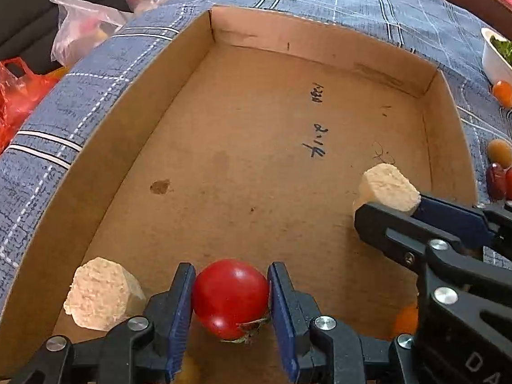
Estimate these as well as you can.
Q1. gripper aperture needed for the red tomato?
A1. The red tomato measures 3.2 centimetres across.

